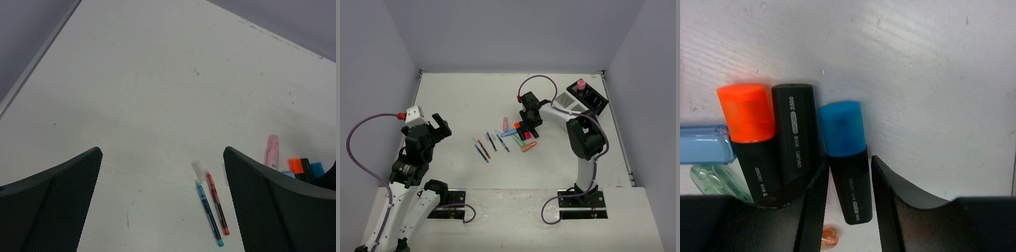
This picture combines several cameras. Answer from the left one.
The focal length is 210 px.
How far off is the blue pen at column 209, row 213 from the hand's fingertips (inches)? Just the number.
10.7
